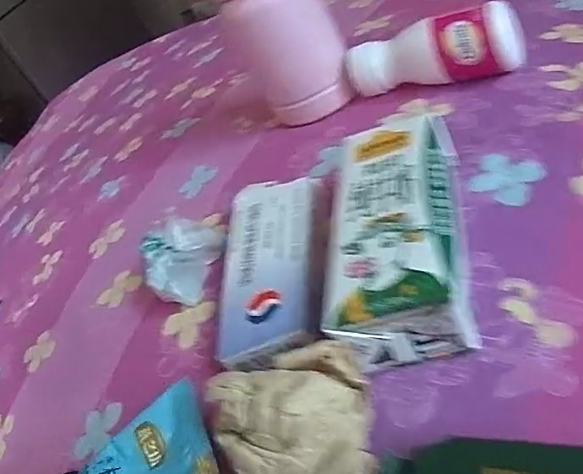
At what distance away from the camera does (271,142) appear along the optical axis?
37.8 centimetres

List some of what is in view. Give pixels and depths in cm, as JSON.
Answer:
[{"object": "pink flask", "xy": [272, 20], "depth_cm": 32.0}, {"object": "milk carton", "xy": [399, 231], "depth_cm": 18.8}, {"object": "crumpled tan paper ball", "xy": [293, 443], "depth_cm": 15.1}, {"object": "crumpled pale wrapper", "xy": [179, 257], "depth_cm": 27.8}, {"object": "small white-pink bottle", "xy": [441, 46], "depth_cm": 29.7}, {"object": "white-blue box", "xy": [268, 269], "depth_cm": 24.1}]

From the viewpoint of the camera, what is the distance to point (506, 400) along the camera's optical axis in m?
0.16

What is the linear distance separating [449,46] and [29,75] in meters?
1.59

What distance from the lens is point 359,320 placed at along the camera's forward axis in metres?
0.17

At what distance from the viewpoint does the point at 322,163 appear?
32.3 centimetres

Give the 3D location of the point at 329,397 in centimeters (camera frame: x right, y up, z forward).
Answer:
(1.1, -4.9, 15.5)

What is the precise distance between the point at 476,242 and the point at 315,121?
0.18m

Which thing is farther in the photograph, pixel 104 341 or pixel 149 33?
pixel 149 33

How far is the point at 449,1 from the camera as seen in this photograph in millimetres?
451

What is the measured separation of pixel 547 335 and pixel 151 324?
8.55 inches

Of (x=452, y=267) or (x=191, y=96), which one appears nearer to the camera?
(x=452, y=267)

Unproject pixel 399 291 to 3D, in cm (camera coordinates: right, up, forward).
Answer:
(3.6, -1.8, 16.9)

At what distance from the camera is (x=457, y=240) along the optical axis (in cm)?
18.1

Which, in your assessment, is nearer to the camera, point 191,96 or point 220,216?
point 220,216

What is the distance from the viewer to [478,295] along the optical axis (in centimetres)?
19.6

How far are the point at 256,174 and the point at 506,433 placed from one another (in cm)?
24.8

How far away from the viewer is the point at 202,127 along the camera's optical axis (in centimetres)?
47.6
